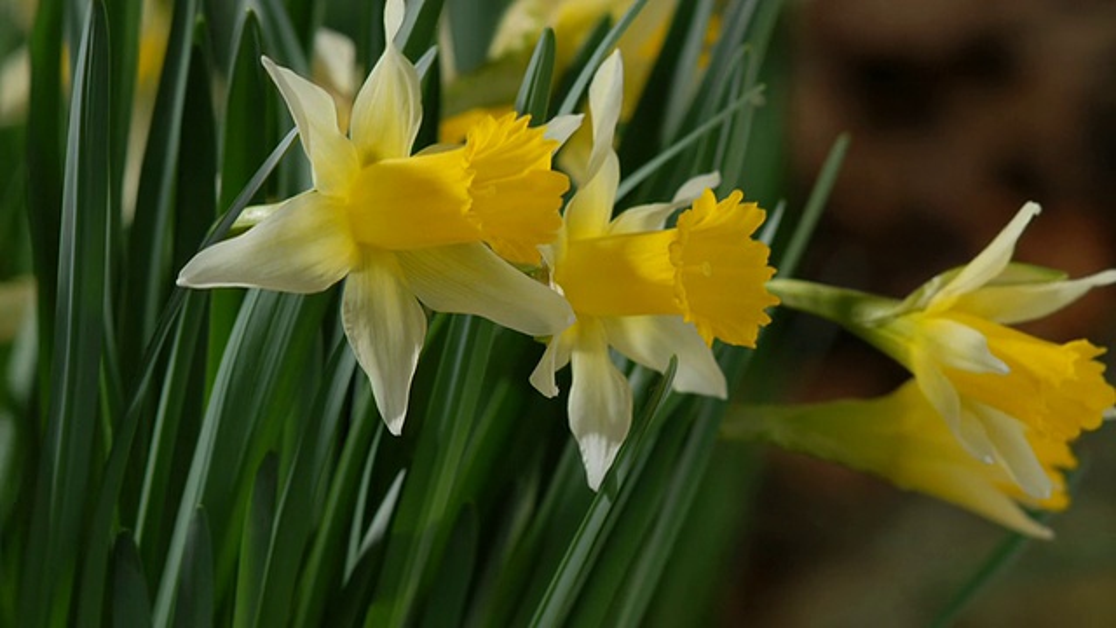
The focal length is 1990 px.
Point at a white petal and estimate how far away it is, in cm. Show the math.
Location: (384, 332)
Edge pixels: (372, 252), (398, 433)
Span in pixels = sqrt((398 - 372)^2 + (433 - 252)^2) = 183 px
Real span ≈ 2.5 cm
Depth = focal length * real span / span in pixels = 1990 * 2.5 / 183 = 27.2 cm
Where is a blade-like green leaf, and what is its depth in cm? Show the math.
Location: (537, 81)
Edge pixels: (532, 124), (548, 28)
Span in pixels = sqrt((548 - 532)^2 + (124 - 28)^2) = 97 px
Real span ≈ 1.5 cm
Depth = focal length * real span / span in pixels = 1990 * 1.5 / 97 = 30.8 cm
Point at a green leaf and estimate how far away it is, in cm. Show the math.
Location: (813, 208)
Edge pixels: (782, 276), (846, 135)
Span in pixels = sqrt((846 - 782)^2 + (276 - 135)^2) = 155 px
Real span ≈ 2.9 cm
Depth = focal length * real span / span in pixels = 1990 * 2.9 / 155 = 37.2 cm
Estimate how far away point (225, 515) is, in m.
0.30
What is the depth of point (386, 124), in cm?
27.5
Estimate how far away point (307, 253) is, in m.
0.27
